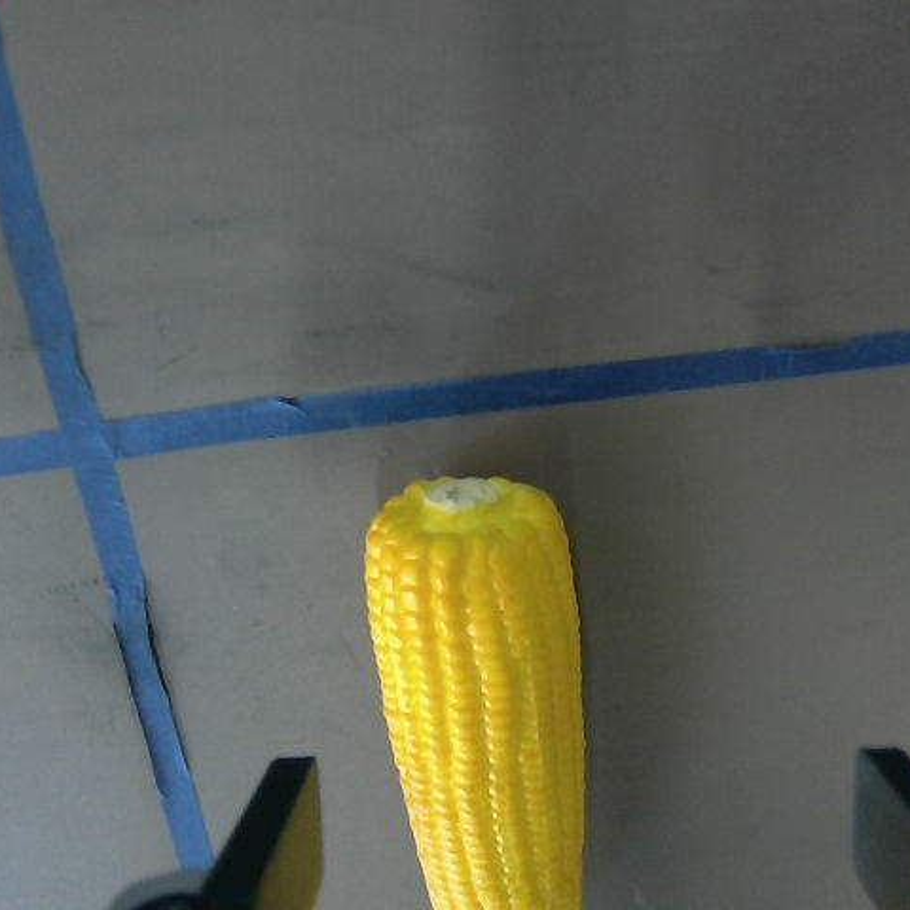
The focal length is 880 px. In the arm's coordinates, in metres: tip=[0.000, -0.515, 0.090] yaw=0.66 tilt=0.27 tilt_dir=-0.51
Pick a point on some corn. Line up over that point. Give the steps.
Corn: pixel (471, 577)
Where the gripper would land: (541, 632)
Offset right in the picture ≈ -0.016 m
Offset up in the picture ≈ 0.016 m
Picture right, in the arm's axes = (cos(yaw), sin(yaw)) = (cos(0.66), sin(0.66)) = (0.790, 0.613)
Picture up, in the arm's axes = (-sin(yaw), cos(yaw)) = (-0.613, 0.790)
Move = offset right × picture right + offset up × picture up = -0.016 × (0.790, 0.613) + 0.016 × (-0.613, 0.790) = (-0.022, 0.003) m
Target = tip + move = (0.000, -0.515) + (-0.022, 0.003) = (-0.022, -0.512) m
Length of the move = √((-0.022)² + 0.003²) = 0.022 m
Already lined up (within 0.02 m)? 0.022 ≥ 0.02, so no
